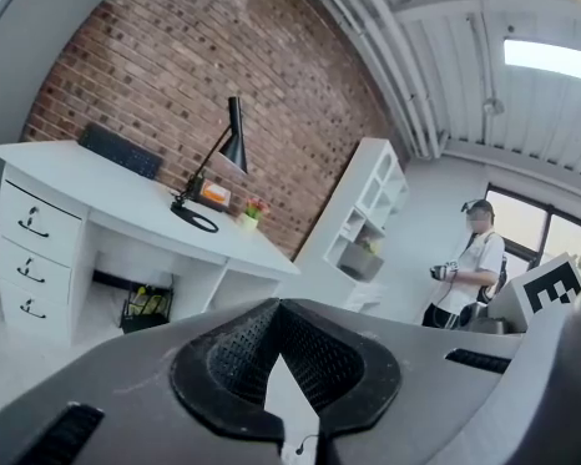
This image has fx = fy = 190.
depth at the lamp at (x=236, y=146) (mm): 634
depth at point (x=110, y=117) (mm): 572
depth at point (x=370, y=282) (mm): 1494
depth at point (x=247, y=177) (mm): 1157
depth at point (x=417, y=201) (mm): 2169
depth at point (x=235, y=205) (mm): 1193
